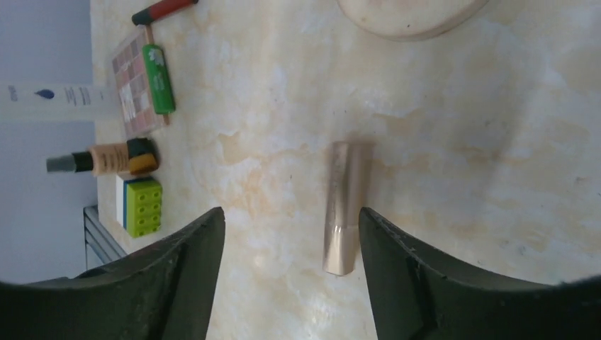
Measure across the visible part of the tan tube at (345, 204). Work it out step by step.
Real span ≈ 9.1 cm
Endpoints: (339, 275), (352, 142)
Span in pixels = √((352 - 339)² + (275 - 142)²) = 134 px
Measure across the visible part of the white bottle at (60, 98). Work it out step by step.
Real span ≈ 4.3 cm
Endpoints: (60, 83), (60, 121)
Span in pixels = 121 - 83 = 38 px
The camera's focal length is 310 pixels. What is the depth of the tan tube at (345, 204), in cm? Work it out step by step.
Depth = focal length × real span / span in pixels = 310 × 9.1 / 134 = 21.1 cm
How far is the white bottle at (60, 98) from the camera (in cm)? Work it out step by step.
Depth = focal length × real span / span in pixels = 310 × 4.3 / 38 = 35.1 cm
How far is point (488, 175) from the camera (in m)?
0.147
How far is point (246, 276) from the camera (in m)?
0.282
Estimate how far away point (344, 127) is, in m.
0.194
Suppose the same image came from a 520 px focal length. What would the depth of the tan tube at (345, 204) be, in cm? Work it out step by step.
Depth = focal length × real span / span in pixels = 520 × 9.1 / 134 = 35.3 cm
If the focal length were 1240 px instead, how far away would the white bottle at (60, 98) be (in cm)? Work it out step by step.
Depth = focal length × real span / span in pixels = 1240 × 4.3 / 38 = 140.3 cm
